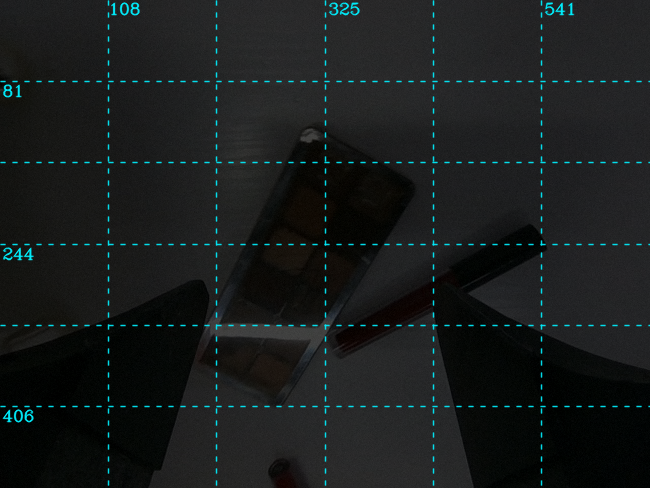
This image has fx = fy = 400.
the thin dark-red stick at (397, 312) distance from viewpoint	0.181 meters
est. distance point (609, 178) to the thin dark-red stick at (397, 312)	0.106 meters
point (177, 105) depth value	0.166 meters
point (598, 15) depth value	0.147 meters
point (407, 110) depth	0.161 meters
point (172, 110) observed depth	0.167 meters
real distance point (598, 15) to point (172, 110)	0.171 meters
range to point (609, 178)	0.165 meters
